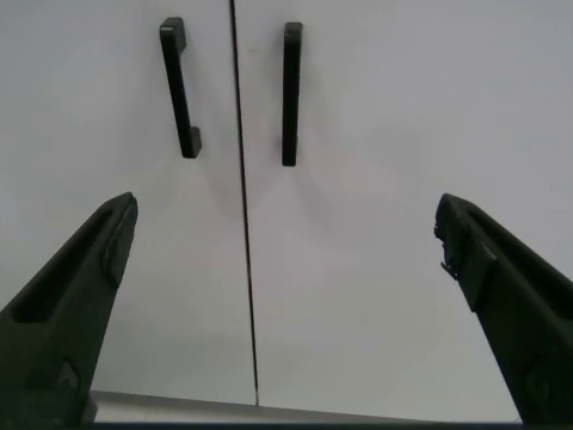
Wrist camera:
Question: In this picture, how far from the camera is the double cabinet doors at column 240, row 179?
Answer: 33.8 cm.

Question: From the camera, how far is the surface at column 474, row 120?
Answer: 29.6 cm.

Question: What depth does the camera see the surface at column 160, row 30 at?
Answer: 24.3 cm.

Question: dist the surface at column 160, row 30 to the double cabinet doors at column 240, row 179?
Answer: 13.5 cm.

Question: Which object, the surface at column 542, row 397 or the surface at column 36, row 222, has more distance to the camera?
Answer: The surface at column 36, row 222.

